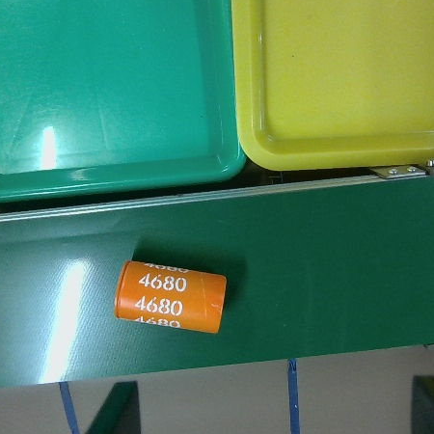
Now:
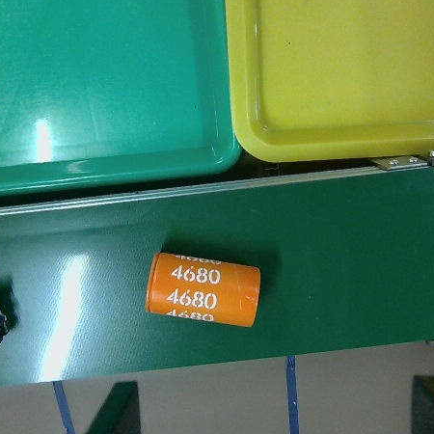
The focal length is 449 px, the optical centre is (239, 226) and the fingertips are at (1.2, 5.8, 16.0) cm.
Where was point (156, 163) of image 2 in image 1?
[162, 171]
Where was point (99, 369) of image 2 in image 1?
[90, 372]
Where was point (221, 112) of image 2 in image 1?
[226, 121]
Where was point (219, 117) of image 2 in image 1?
[224, 126]
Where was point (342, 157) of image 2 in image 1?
[344, 166]
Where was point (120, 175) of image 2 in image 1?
[124, 182]
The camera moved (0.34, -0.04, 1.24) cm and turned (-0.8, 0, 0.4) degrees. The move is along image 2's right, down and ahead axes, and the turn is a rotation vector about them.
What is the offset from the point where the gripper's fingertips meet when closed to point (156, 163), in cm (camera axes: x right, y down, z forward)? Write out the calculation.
Match in image 1: (162, 171)
Lens distortion: small
Without the rotation = (162, 171) rotated by (0.8, 0, -0.4) degrees = (161, 165)
Parallax in x = 161 - 156 = 5 px, too small to triangulate
Depth: about 38.1 cm
Right of the camera = (x - centre x) * depth / focal length = (156 - 239) * 38.1 / 449 = -7.0 cm
Down from the camera = (y - centre y) * depth / focal length = (163 - 226) * 38.1 / 449 = -5.3 cm
Offset = (right, down, depth) - fingertips = (-7.0, -5.3, 38.1) - (1.2, 5.8, 16.0) = (-8.2, -11.1, 22.1) cm
Between the fingers? no
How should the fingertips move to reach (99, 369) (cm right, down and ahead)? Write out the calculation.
Match in image 1: (90, 372)
Lens distortion: small
Without the rotation = (90, 372) rotated by (0.8, 0, -0.4) degrees = (92, 366)
Parallax in x = 92 - 99 = -7 px, too small to triangulate
Depth: about 38.2 cm
Right of the camera = (x - centre x) * depth / focal length = (99 - 239) * 38.2 / 449 = -11.9 cm
Down from the camera = (y - centre y) * depth / focal length = (369 - 226) * 38.2 / 449 = 12.2 cm
Offset = (right, down, depth) - fingertips = (-11.9, 12.2, 38.2) - (1.2, 5.8, 16.0) = (-13.1, 6.4, 22.2) cm
Between the fingers? no
